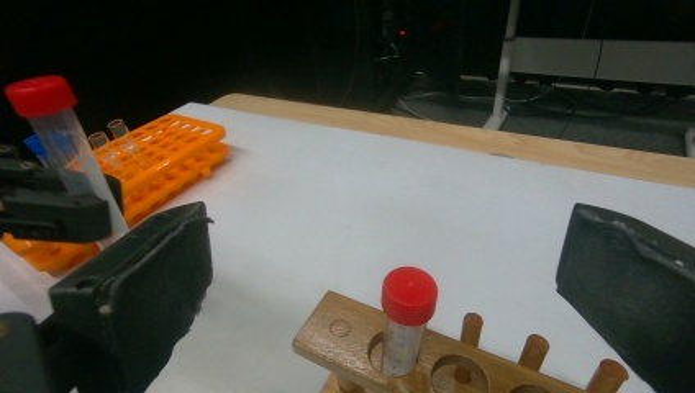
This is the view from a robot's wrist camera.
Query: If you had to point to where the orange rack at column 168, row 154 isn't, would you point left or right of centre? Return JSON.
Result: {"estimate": "right"}
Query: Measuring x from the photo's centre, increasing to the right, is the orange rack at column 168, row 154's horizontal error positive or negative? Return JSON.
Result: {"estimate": "negative"}
